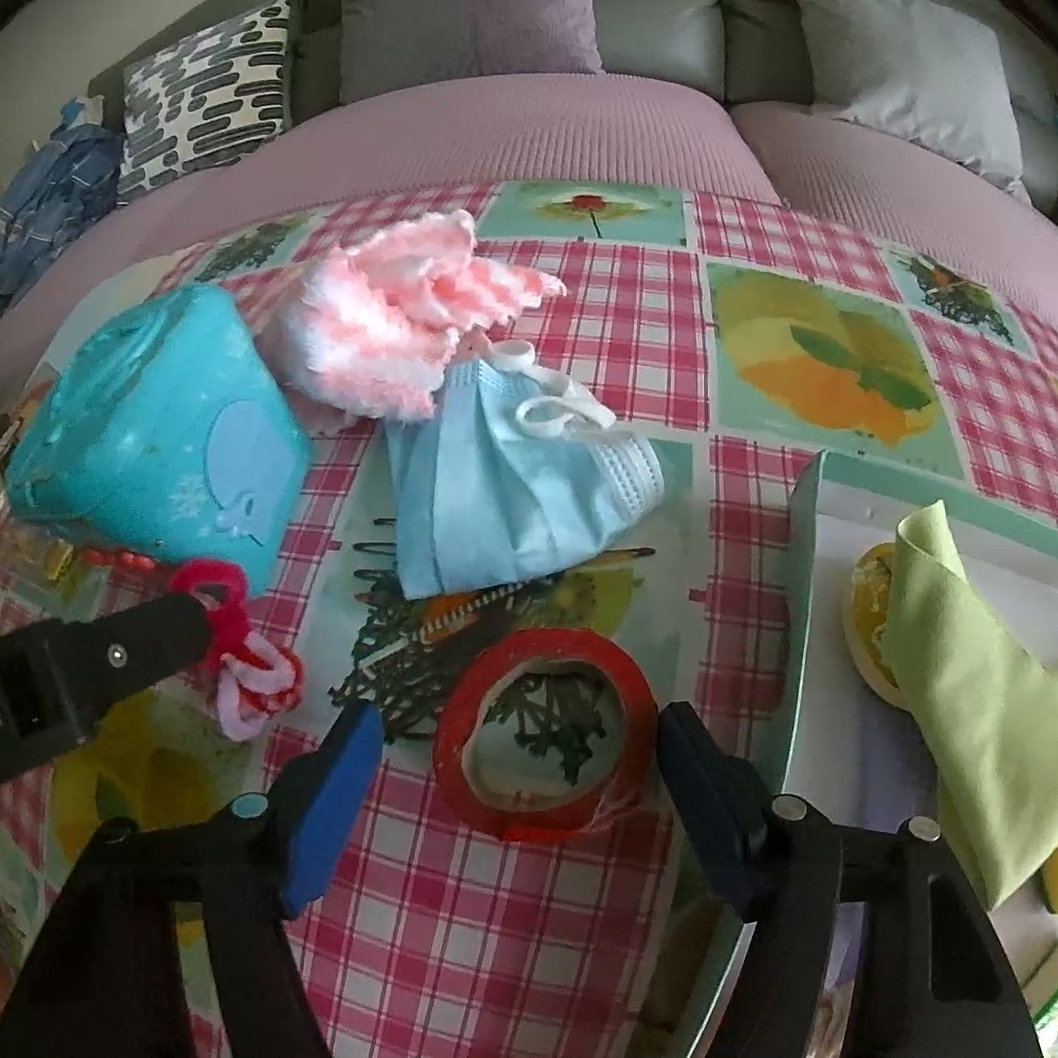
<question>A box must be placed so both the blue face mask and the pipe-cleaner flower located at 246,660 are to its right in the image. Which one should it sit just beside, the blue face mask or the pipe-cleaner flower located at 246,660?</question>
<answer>The pipe-cleaner flower.</answer>
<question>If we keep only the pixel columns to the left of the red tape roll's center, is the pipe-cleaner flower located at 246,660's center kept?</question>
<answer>Yes.</answer>
